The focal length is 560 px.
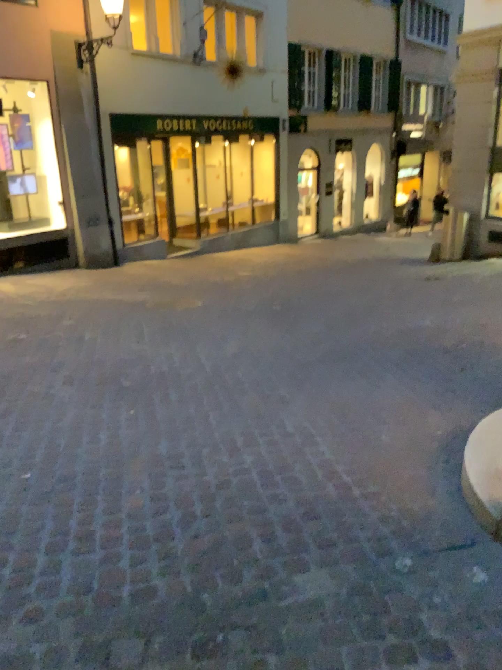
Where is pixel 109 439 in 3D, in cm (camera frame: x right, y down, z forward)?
(-77, 62, 309)

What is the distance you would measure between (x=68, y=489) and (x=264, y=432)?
3.65 ft

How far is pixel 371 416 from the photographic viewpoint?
3424mm

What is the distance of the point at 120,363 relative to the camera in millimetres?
4312

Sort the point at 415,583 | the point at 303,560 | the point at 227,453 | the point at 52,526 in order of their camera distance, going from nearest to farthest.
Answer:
1. the point at 415,583
2. the point at 303,560
3. the point at 52,526
4. the point at 227,453

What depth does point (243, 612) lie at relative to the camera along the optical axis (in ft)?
6.03

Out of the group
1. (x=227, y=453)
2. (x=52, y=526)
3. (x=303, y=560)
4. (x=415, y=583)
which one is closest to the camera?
(x=415, y=583)

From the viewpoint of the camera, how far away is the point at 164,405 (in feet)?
11.6

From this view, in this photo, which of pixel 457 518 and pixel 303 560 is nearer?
pixel 303 560

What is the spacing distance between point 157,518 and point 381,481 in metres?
1.08

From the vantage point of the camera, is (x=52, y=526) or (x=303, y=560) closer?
(x=303, y=560)

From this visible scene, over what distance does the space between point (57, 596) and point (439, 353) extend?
3490 millimetres

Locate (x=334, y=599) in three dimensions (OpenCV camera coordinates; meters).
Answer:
(0.29, 0.92, 1.89)

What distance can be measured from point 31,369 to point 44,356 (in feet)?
1.06

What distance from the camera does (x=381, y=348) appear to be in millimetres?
4703

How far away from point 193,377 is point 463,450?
78.4 inches

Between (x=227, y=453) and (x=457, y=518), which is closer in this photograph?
(x=457, y=518)

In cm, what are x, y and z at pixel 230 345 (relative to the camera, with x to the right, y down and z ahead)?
(-17, 15, 480)

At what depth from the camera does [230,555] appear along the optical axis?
2.14 metres

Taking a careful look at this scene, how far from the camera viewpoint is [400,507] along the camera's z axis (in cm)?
249

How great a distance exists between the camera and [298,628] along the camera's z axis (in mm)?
1762

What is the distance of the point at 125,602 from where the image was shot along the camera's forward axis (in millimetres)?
1897

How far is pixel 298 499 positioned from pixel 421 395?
157 cm
